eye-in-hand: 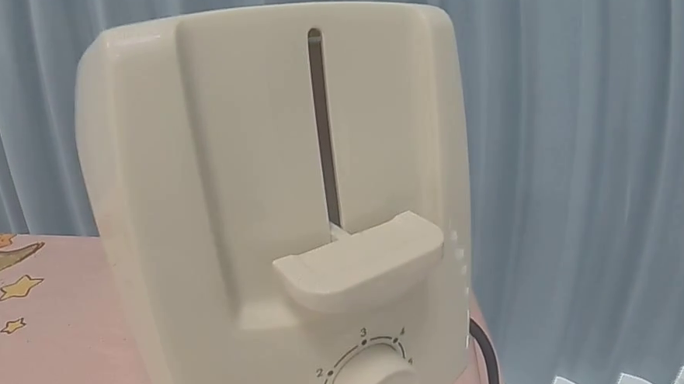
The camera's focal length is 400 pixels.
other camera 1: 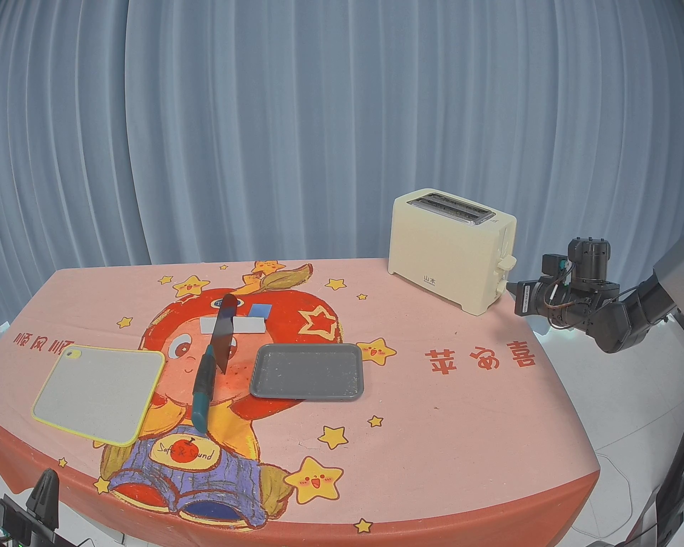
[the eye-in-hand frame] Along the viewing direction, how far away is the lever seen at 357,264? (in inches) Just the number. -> 4.2
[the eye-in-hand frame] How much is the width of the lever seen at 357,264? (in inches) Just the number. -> 0.9
